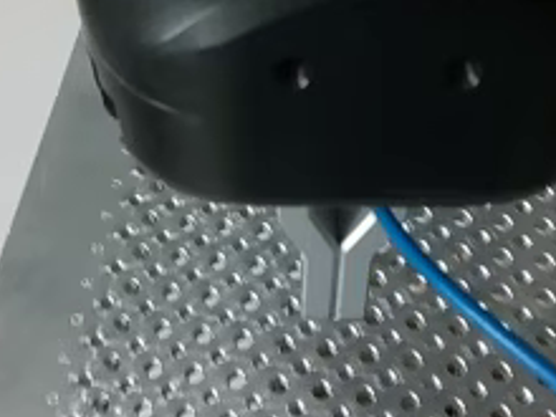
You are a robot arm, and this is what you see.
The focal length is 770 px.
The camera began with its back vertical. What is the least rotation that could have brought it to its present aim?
58°.
